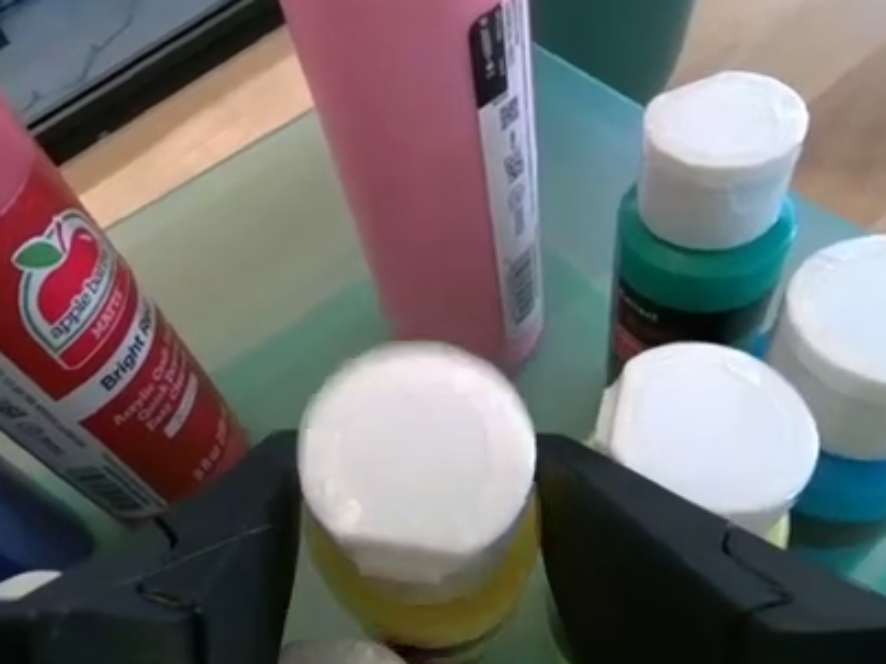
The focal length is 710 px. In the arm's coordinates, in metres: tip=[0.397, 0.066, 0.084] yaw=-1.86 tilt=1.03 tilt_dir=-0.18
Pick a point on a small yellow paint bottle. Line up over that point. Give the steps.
Small yellow paint bottle: at (423, 495)
Spot straight below the gripper: (415, 463)
Offset right in the picture ≈ 0.003 m
Offset up in the picture ≈ -0.014 m
Picture right, in the arm's axes = (cos(yaw), sin(yaw)) = (cos(-1.86), sin(-1.86)) = (-0.285, -0.958)
Picture up, in the arm's axes = (-sin(yaw), cos(yaw)) = (0.958, -0.285)
Move = offset right × picture right + offset up × picture up = 0.003 × (-0.285, -0.958) + (-0.014) × (0.958, -0.285) = (-0.014, 0.001) m
Target = tip + move = (0.397, 0.066) + (-0.014, 0.001) = (0.383, 0.067) m
Length of the move = √((-0.014)² + 0.001²) = 0.014 m
Already lined up (within 0.02 m)? 0.014 < 0.02, so yes
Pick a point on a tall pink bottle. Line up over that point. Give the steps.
Tall pink bottle: at (423, 115)
Spot straight below the gripper: (415, 463)
Offset right in the picture ≈ 0.008 m
Offset up in the picture ≈ 0.069 m
Picture right, in the arm's axes = (cos(yaw), sin(yaw)) = (cos(-1.86), sin(-1.86)) = (-0.285, -0.958)
Picture up, in the arm's axes = (-sin(yaw), cos(yaw)) = (0.958, -0.285)
Move = offset right × picture right + offset up × picture up = 0.008 × (-0.285, -0.958) + 0.069 × (0.958, -0.285) = (0.064, -0.027) m
Target = tip + move = (0.397, 0.066) + (0.064, -0.027) = (0.461, 0.039) m
Length of the move = √(0.064² + (-0.027)²) = 0.069 m
Already lined up (within 0.02 m)? 0.069 ≥ 0.02, so no
